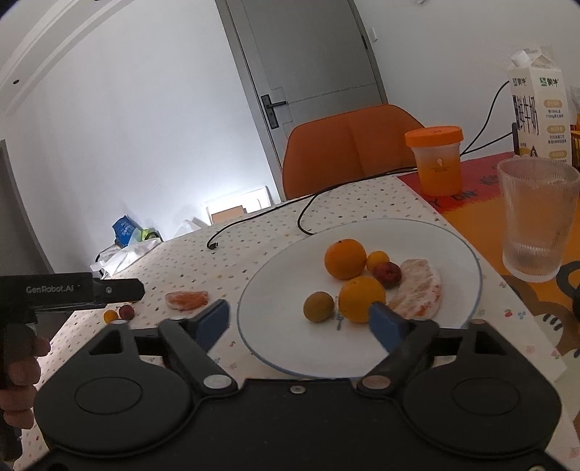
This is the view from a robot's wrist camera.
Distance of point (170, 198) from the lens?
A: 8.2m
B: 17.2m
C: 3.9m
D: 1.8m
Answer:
D: 1.8m
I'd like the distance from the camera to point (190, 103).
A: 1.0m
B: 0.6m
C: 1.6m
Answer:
C: 1.6m
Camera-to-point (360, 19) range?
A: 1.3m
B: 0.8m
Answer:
A: 1.3m
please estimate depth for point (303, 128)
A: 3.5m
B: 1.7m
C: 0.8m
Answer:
C: 0.8m
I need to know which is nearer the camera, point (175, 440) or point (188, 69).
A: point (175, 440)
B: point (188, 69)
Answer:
A: point (175, 440)
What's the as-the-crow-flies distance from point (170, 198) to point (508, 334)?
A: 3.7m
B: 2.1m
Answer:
B: 2.1m
